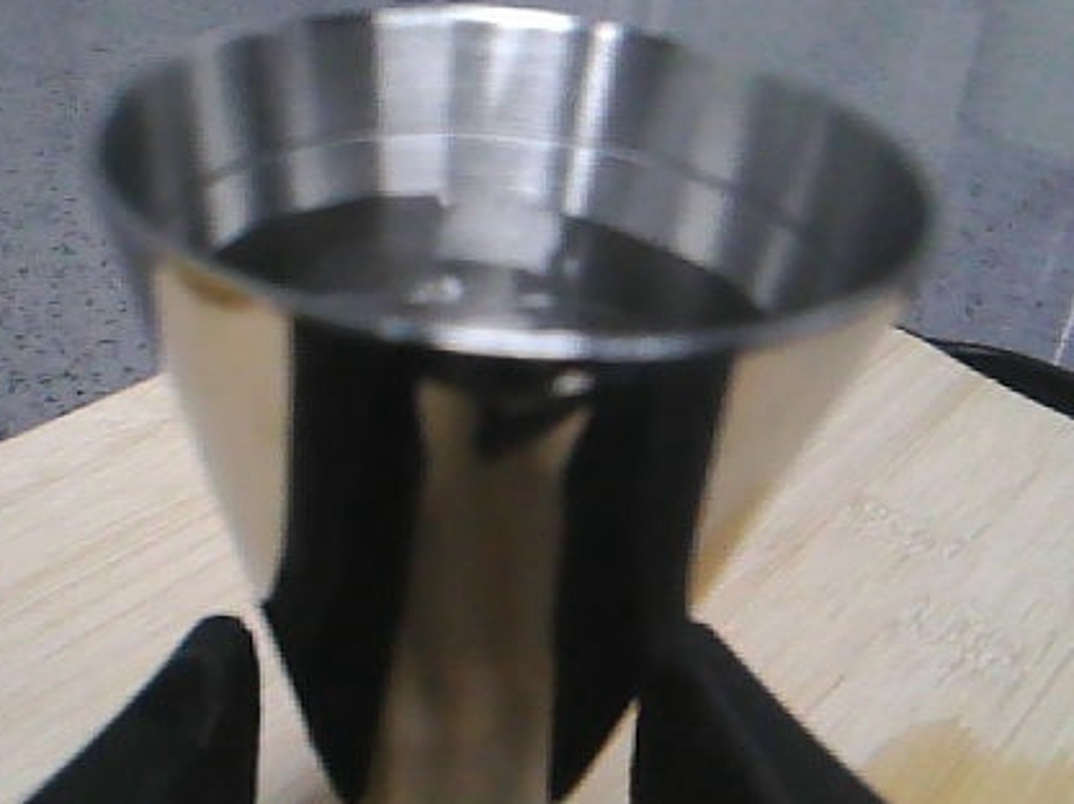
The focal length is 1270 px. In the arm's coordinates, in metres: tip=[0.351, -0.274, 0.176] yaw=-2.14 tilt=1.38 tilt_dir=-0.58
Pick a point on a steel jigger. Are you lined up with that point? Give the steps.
Steel jigger: pixel (511, 292)
Spot straight below the gripper: (453, 706)
Offset right in the picture: about -0.001 m
Offset up in the picture: about -0.006 m, after correcting for the viewing angle (in raw pixels, the point is above the landing spot)
Picture right, in the arm's axes = (cos(yaw), sin(yaw)) = (cos(-2.14), sin(-2.14)) = (-0.539, -0.842)
Picture up, in the arm's axes = (-sin(yaw), cos(yaw)) = (0.842, -0.539)
Move = offset right * picture right + offset up * picture up = -0.001 * (-0.539, -0.842) + (-0.006) * (0.842, -0.539) = (-0.005, 0.004) m
New position = tip + move = (0.351, -0.274) + (-0.005, 0.004) = (0.346, -0.270) m
Distance to move = sqrt((-0.005)^2 + 0.004^2) = 0.006 m
Lined up (within 0.02 m)? 0.006 < 0.02, so yes
